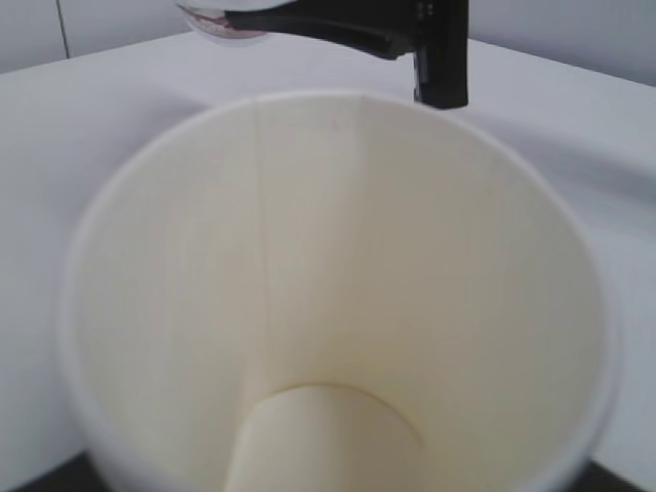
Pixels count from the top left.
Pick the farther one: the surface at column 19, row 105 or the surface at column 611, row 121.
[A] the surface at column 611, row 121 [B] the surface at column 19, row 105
A
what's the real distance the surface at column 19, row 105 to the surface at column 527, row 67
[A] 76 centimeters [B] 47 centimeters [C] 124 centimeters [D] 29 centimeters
B
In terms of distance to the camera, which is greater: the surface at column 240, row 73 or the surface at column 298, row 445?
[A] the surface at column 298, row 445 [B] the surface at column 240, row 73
B
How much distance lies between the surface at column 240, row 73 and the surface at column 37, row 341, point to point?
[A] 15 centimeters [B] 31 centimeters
B
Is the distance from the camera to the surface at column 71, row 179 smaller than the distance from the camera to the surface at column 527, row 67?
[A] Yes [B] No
A
